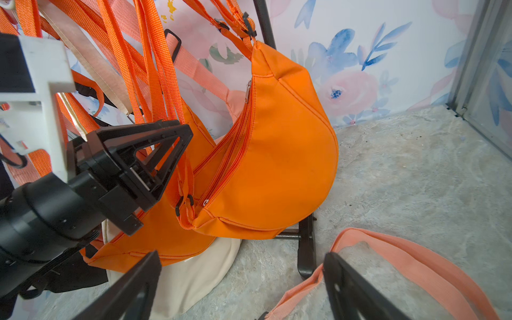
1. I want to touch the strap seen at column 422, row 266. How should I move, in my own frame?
right by 0.244 meters, down by 0.144 meters, forward by 0.100 meters
